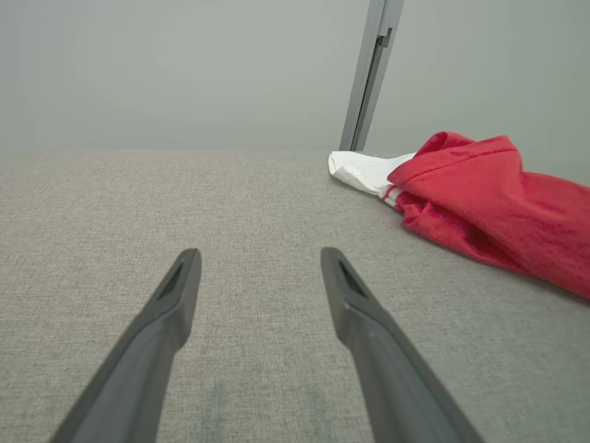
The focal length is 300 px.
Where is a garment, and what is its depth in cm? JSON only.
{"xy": [520, 208], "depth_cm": 20.2}
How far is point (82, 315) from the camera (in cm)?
17.8
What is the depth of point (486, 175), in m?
0.221
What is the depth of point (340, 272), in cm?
9.0
